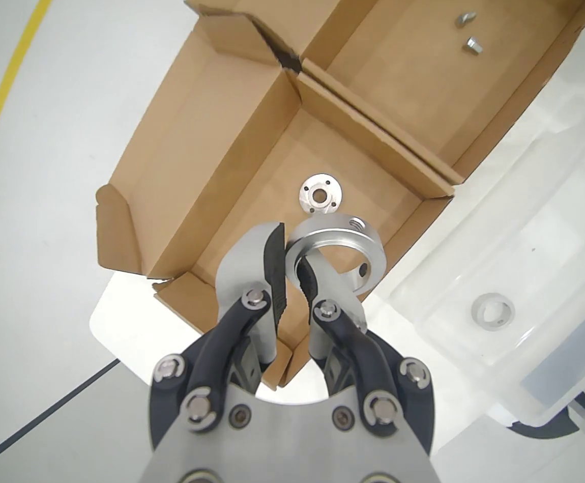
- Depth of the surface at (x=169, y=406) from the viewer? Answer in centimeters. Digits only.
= 6.3
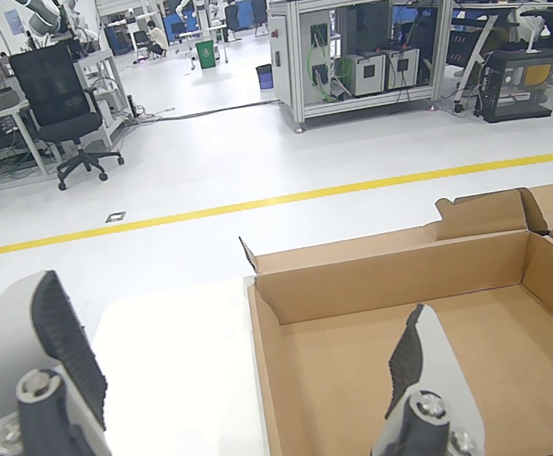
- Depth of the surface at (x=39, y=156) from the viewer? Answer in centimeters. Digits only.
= 300.1
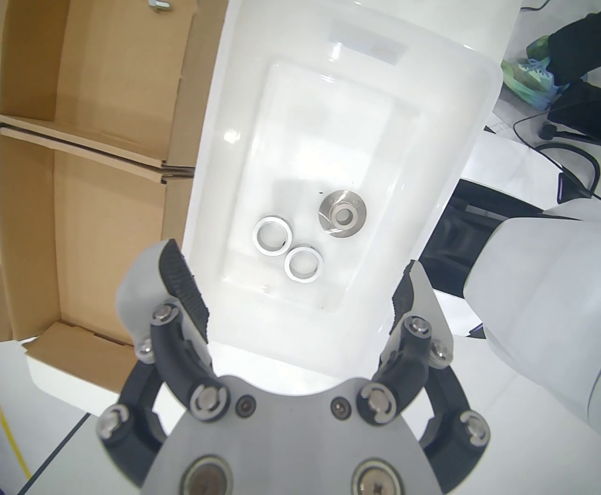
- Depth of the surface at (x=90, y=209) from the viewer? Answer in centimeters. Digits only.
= 29.2
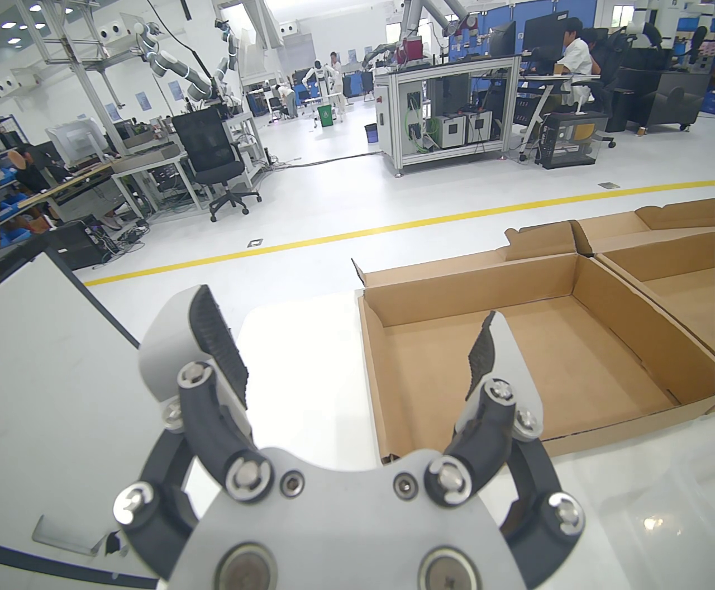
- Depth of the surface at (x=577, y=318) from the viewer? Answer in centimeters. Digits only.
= 35.3
